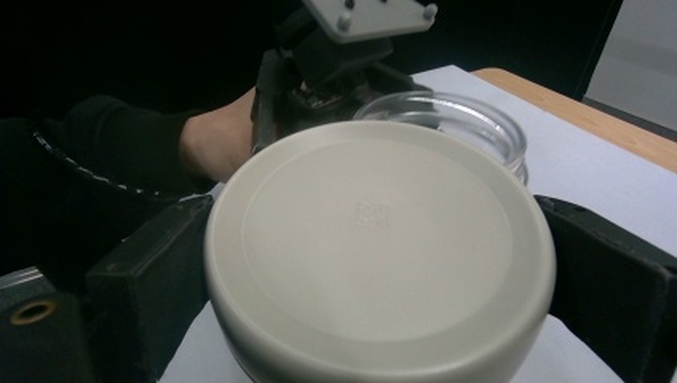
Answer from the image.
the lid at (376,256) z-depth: 7.3 cm
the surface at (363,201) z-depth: 8.3 cm
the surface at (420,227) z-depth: 7.7 cm
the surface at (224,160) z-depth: 23.1 cm
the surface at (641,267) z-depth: 6.1 cm
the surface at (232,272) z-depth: 7.0 cm
